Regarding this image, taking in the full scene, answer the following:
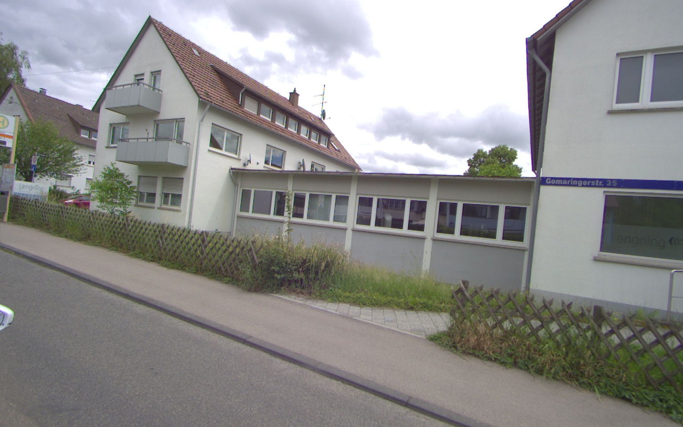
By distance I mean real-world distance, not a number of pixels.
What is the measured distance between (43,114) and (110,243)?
42747 millimetres

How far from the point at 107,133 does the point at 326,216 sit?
14584 millimetres

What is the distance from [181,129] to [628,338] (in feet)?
73.5

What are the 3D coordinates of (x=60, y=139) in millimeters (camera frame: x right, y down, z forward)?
(-28507, -8102, 35435)

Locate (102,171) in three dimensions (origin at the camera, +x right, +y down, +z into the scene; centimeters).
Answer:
(-1436, -295, 2099)

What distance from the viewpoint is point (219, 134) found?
72.1ft

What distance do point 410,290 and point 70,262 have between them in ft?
22.1

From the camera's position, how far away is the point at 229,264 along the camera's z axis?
7.08 meters

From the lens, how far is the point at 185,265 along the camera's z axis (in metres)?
7.71

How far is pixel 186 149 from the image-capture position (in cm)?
1705

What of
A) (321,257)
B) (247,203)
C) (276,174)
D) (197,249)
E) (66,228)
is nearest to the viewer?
(321,257)

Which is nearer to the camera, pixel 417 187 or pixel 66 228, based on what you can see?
pixel 66 228

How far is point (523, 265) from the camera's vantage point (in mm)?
12560

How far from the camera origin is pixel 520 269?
12.6 metres

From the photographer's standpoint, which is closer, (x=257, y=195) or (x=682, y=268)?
(x=682, y=268)

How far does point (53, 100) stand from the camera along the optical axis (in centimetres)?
4231

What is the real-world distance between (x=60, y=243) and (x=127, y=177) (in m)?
12.1

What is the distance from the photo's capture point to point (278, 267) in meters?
6.48

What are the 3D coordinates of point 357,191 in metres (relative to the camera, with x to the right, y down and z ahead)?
(0.66, -1.36, 16.00)

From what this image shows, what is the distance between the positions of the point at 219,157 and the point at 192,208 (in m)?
3.08

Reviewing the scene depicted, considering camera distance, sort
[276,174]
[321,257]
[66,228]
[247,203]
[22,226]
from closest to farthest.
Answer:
[321,257]
[66,228]
[22,226]
[276,174]
[247,203]

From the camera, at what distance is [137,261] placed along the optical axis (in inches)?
309

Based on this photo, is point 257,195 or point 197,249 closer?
point 197,249
